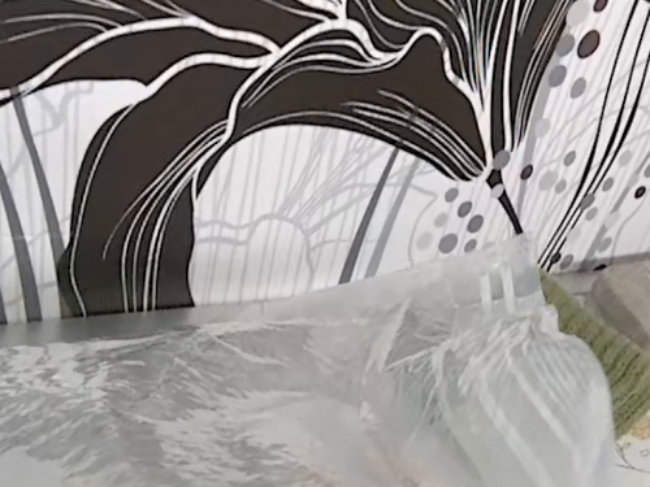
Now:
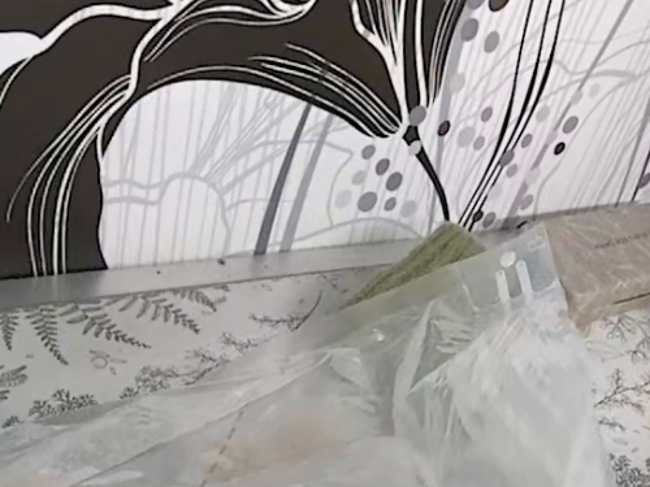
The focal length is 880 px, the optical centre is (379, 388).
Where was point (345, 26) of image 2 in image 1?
[435, 73]
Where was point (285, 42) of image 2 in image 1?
[377, 88]
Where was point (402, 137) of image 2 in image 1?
[485, 180]
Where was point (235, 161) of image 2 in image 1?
[323, 203]
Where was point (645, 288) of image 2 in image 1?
out of view
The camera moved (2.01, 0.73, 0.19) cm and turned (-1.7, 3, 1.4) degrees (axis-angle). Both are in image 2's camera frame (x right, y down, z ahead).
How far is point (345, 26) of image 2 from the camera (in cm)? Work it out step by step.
Match in image 1: (435, 73)
Lens distortion: small, but non-square pixels can throw off triangulation
Estimated depth ≈ 47.4 cm
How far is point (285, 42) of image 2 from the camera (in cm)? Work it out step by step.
Match in image 1: (377, 88)
Lens distortion: small, but non-square pixels can throw off triangulation
Estimated depth ≈ 46.5 cm
